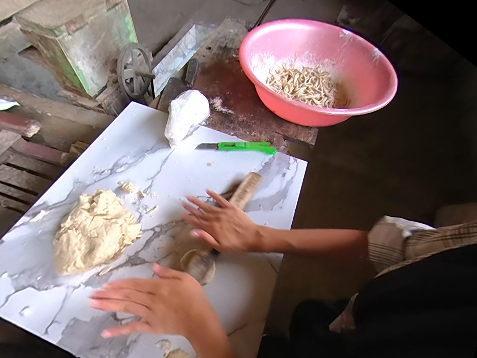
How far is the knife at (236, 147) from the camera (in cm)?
54.5
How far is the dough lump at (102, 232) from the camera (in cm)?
37.9
